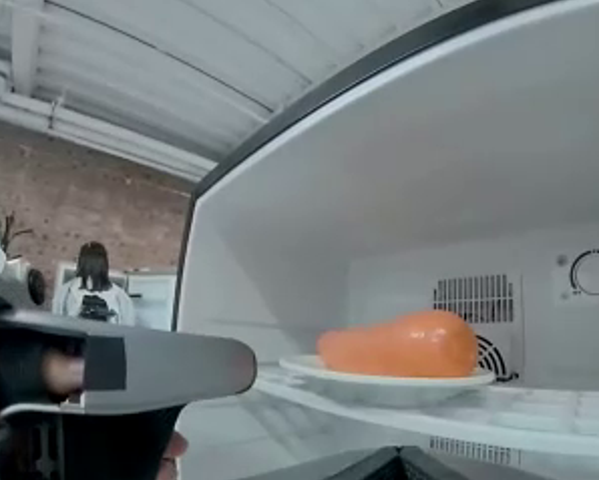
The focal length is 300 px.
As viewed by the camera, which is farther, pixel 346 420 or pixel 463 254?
pixel 346 420

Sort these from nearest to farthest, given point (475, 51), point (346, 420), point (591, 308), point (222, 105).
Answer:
1. point (475, 51)
2. point (591, 308)
3. point (346, 420)
4. point (222, 105)

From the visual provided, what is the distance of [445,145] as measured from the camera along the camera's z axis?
0.159 metres

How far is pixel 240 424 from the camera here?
275 millimetres

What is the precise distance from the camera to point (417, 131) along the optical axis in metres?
0.156

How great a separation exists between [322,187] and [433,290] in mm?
164

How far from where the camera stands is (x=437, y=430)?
9.5 centimetres

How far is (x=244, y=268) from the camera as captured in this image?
0.315 m

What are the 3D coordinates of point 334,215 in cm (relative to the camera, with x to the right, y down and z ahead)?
(3.1, -2.2, 27.7)

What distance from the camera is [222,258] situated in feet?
1.003

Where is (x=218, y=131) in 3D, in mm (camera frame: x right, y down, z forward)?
(-797, -1034, 3014)

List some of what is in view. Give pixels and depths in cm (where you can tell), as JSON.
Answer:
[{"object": "vent", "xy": [475, 300], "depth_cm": 25.3}, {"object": "dial", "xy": [595, 276], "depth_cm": 16.8}, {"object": "white plate", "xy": [384, 386]}]

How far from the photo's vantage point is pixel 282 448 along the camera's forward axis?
0.954 feet

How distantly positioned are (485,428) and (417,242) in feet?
0.781

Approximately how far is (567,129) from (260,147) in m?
0.189

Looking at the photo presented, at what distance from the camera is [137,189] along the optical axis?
2.787 m

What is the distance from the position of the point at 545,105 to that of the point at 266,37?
2.236 metres

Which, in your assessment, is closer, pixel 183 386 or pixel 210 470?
pixel 183 386
